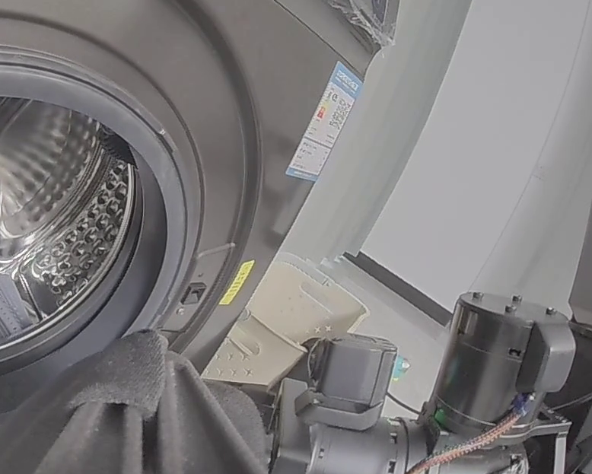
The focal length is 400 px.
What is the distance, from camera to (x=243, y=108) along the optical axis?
28.3 cm

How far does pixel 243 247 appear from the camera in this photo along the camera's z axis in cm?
38.9

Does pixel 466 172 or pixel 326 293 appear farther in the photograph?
pixel 466 172

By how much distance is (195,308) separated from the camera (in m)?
0.395

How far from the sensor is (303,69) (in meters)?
0.308

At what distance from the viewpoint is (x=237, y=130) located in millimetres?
294

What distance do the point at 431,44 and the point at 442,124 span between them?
50.8cm

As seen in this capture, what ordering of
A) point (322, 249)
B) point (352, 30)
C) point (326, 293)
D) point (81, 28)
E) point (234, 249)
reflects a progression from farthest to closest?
1. point (322, 249)
2. point (326, 293)
3. point (234, 249)
4. point (352, 30)
5. point (81, 28)

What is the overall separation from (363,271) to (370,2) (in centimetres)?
236.2

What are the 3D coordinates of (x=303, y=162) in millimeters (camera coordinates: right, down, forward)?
(9, -70, 386)

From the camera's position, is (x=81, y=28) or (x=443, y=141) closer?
(x=81, y=28)

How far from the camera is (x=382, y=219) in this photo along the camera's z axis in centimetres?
255.9

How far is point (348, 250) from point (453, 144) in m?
0.885

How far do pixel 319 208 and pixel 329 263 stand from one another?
1.999 ft

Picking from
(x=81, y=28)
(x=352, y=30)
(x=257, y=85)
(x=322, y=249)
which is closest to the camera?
(x=81, y=28)

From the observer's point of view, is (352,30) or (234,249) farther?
(234,249)

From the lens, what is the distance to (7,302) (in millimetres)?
434

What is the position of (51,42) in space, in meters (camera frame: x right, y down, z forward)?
(-0.117, -0.095, 0.152)

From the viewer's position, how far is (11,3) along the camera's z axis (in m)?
0.125

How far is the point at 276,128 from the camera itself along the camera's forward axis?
0.323 m

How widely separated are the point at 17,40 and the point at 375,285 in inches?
98.03

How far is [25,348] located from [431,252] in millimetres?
2381

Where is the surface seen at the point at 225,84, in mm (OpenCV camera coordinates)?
(-45, -104, 257)
